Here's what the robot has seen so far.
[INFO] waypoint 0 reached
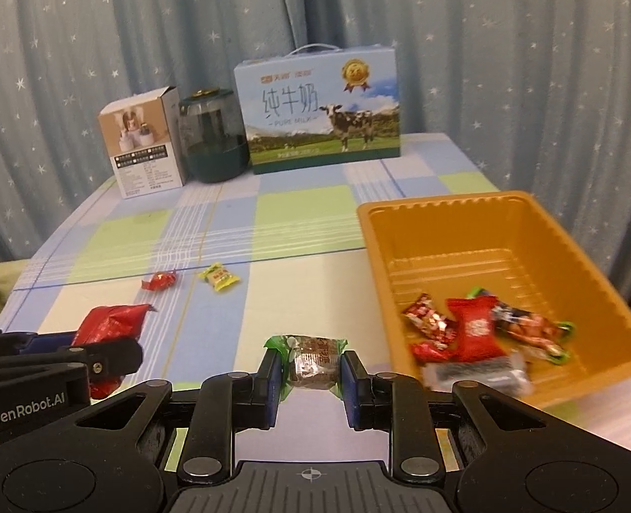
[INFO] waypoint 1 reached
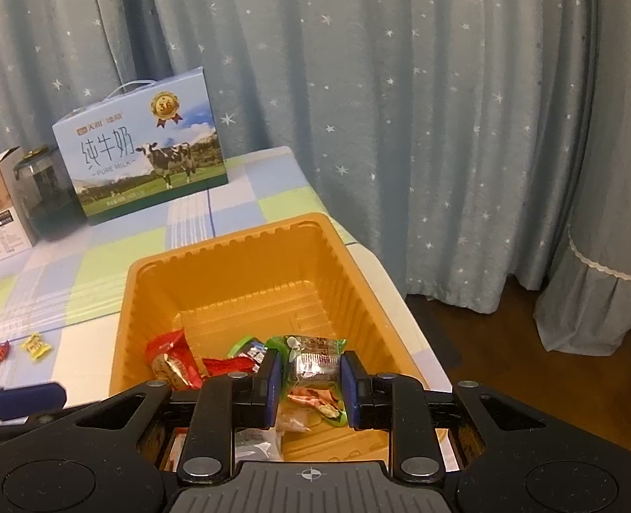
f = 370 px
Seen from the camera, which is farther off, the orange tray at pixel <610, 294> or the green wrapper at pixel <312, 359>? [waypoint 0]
the orange tray
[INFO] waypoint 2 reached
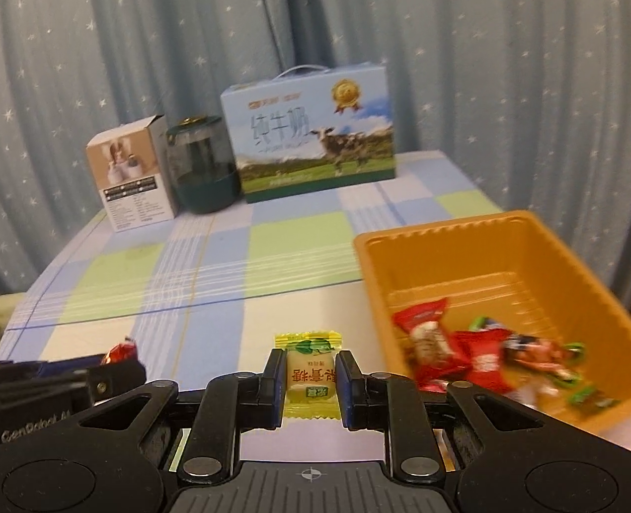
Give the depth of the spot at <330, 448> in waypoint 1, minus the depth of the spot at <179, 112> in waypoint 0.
-0.35 metres
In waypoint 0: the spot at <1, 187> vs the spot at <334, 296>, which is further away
the spot at <1, 187>
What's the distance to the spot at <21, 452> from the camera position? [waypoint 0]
about 0.05 metres
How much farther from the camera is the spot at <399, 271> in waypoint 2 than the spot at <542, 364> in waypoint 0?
0.12 metres
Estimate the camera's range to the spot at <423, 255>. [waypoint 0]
about 0.42 metres
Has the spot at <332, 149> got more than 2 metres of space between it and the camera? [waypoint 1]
no
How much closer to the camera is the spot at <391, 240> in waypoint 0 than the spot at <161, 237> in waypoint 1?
0.11 metres
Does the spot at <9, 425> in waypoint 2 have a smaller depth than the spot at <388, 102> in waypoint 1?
yes
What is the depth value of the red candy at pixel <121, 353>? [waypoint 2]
about 0.18 metres
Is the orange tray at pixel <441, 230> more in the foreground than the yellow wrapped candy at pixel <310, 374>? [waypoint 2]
no
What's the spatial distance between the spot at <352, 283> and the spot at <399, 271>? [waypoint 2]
about 0.06 metres
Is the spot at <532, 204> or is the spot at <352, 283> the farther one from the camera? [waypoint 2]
the spot at <532, 204>
